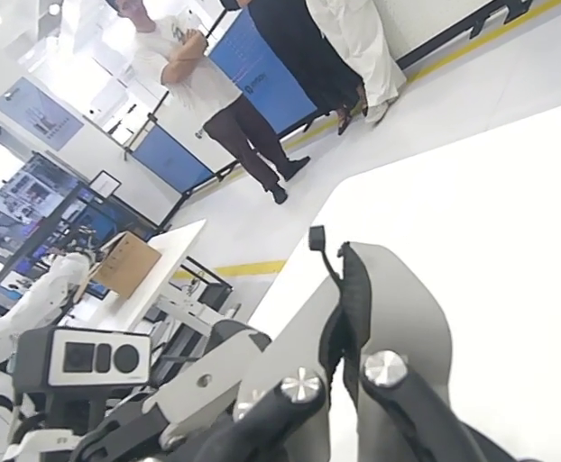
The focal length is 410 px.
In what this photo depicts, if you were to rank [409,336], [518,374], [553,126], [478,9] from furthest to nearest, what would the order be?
1. [478,9]
2. [553,126]
3. [518,374]
4. [409,336]

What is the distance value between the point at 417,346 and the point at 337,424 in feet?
1.010

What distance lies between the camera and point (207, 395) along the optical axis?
0.174m

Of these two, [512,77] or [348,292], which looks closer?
[348,292]

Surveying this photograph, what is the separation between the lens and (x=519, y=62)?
5.808 feet

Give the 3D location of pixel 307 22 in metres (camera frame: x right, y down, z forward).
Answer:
(0.201, -1.254, 2.594)

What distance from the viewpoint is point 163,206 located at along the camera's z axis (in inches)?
192.75

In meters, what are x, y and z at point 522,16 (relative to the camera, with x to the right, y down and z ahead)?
(1.297, -1.149, 2.009)

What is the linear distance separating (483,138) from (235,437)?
496mm

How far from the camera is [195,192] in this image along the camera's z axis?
17.075 ft

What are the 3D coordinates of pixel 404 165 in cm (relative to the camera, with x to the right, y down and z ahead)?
(19.1, -9.8, 59.1)

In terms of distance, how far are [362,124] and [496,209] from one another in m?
2.607

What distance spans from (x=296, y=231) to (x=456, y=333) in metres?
2.220

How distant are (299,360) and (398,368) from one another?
26 mm

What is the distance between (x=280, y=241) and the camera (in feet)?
8.607

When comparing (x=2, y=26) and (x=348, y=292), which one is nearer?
(x=348, y=292)

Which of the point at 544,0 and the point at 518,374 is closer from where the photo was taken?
the point at 518,374

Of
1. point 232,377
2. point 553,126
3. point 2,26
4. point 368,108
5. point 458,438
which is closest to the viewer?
point 458,438

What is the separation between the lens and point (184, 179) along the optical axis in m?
4.935

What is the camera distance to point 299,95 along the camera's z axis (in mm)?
3272

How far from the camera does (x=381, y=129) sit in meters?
2.533

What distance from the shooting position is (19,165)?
4560 mm

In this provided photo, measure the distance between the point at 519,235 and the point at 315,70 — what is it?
2.659 m
